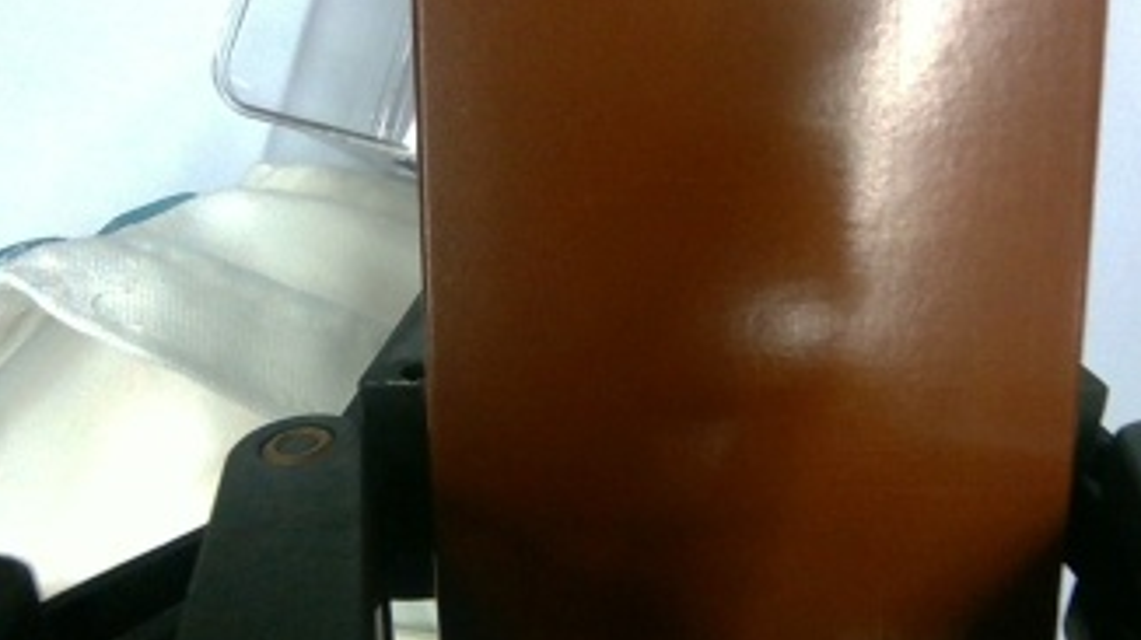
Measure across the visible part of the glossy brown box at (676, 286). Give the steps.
Physical size ~ 5.8 cm
Endpoints: (428, 286), (1083, 286)
Size in the image = 1083 - 428 = 655 px
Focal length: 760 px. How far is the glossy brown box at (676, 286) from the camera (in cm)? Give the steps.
Distance from the camera = focal length * physical size / size in the image = 760 * 5.8 / 655 = 6.7 cm
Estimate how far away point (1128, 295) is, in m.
0.220
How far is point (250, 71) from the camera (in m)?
0.245
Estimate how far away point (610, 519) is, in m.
0.071
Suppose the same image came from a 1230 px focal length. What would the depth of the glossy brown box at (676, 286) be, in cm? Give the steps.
Distance from the camera = focal length * physical size / size in the image = 1230 * 5.8 / 655 = 10.9 cm
